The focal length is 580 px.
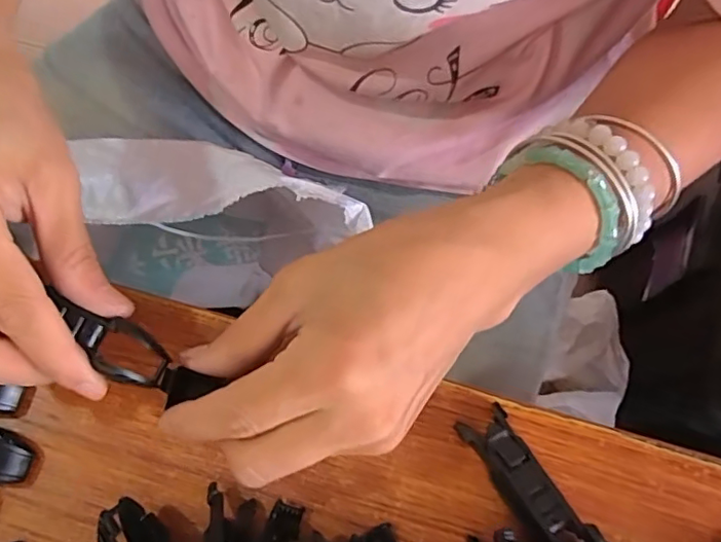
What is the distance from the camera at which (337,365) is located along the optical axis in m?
0.163

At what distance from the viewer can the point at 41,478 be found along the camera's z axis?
205 mm

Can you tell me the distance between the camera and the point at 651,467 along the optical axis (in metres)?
0.245

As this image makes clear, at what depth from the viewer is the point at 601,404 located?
686 mm

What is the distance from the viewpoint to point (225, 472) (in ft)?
0.712

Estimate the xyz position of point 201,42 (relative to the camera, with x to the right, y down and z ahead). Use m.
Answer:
(-0.104, -0.145, 0.367)

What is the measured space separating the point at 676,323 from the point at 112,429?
60.5 cm

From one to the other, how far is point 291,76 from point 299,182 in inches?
2.81

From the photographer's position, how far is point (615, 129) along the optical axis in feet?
0.795

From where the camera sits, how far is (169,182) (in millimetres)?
340

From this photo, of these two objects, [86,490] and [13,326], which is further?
[86,490]

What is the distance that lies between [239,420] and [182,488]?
0.201ft

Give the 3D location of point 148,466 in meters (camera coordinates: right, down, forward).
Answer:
(-0.084, 0.077, 0.214)

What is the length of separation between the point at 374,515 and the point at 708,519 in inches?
4.94

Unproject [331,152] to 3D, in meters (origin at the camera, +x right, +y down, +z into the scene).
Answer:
(-0.022, -0.072, 0.365)

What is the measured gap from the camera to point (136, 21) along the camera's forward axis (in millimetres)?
405

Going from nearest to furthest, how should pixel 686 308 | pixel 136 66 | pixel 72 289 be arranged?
1. pixel 72 289
2. pixel 136 66
3. pixel 686 308

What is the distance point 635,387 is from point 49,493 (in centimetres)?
62.1

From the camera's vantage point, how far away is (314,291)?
7.56 inches

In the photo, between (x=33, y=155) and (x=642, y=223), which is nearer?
(x=33, y=155)

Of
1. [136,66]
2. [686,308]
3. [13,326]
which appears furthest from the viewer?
[686,308]

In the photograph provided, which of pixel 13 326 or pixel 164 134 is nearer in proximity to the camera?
pixel 13 326

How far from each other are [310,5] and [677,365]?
0.523 metres
